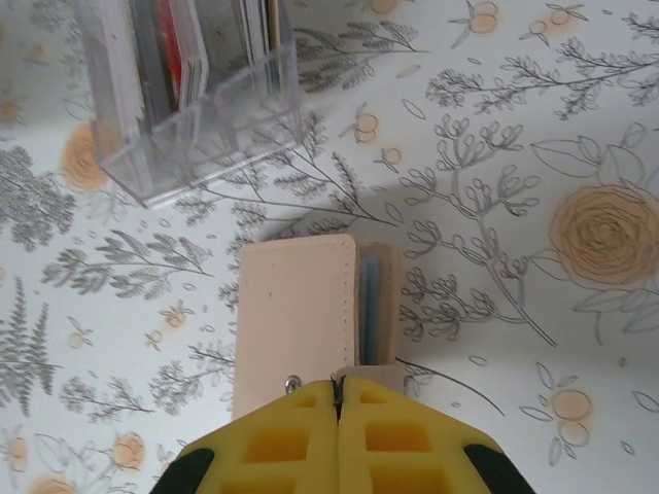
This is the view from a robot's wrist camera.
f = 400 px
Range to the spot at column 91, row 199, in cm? I'd say 22.5 cm.
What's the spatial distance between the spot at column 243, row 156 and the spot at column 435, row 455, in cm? Around 17.1 cm.
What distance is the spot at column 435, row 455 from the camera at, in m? Approximately 0.060 m.
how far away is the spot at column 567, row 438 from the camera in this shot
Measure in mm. 147 mm or so.
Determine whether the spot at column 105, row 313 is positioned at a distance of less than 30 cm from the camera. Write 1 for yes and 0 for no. 1
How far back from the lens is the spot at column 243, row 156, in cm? About 20.1 cm from the camera.
